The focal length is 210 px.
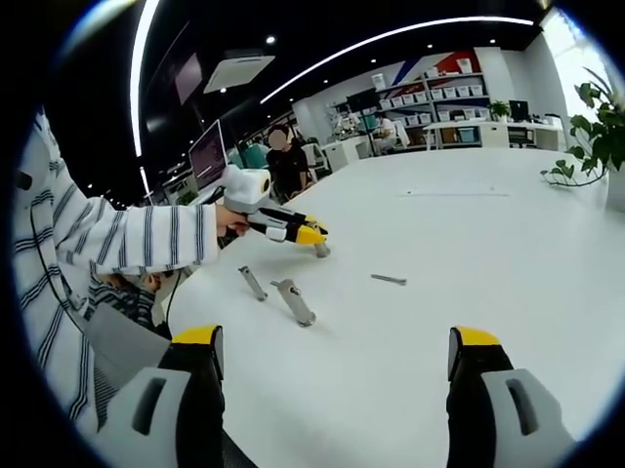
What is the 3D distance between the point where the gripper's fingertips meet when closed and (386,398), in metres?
0.090

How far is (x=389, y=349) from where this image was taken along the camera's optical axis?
0.178 metres

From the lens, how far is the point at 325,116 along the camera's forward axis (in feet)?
17.051

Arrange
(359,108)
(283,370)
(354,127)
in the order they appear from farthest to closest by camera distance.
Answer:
(354,127) → (359,108) → (283,370)

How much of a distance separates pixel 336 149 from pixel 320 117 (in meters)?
2.652

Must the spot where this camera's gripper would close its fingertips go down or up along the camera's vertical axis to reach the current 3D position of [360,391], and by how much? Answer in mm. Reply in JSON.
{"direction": "down", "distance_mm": 76}

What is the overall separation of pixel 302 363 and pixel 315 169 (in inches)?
141.77

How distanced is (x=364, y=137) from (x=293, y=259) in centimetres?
402.0

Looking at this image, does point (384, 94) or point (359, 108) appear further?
point (384, 94)

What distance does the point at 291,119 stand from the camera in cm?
526.4

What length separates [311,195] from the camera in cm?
77.4

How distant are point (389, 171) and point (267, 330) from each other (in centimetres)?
70.3

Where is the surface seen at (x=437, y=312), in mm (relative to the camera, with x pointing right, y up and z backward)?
(121, -80, -191)

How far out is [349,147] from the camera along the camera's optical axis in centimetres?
344.6

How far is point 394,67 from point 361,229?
234.63 inches

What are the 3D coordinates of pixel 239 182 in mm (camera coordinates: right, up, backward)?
(-134, 87, -294)

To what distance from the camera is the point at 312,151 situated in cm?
338.2

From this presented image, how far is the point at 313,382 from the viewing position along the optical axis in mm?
169

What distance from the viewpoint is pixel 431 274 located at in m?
0.243

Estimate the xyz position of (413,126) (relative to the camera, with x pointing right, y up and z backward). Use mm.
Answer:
(2280, 2929, -4491)

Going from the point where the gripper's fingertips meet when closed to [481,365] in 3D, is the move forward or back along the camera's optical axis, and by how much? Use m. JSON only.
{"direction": "back", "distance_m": 0.050}

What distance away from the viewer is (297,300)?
0.224 m

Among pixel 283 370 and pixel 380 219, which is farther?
pixel 380 219

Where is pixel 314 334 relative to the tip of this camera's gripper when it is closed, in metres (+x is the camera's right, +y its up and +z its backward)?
(-0.017, -0.051, -0.100)

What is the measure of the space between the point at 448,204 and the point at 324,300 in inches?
12.66

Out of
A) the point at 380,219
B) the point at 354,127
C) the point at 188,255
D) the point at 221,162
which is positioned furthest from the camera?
the point at 354,127

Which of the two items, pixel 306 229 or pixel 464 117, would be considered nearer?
pixel 306 229
